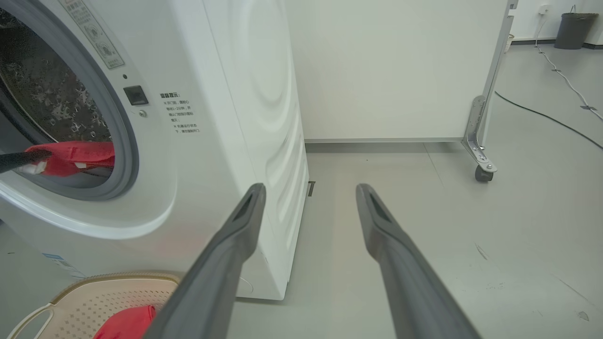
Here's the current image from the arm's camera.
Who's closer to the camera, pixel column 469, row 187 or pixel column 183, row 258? pixel column 183, row 258
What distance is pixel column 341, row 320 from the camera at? 47.5 centimeters
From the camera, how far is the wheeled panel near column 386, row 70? 73.5 centimeters
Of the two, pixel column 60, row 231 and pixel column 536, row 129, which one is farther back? pixel column 536, row 129
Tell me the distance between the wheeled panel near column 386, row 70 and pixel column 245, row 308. 79.5 centimeters
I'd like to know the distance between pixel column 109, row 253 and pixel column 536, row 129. 156.3 centimeters
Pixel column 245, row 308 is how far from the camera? 52.1 centimeters
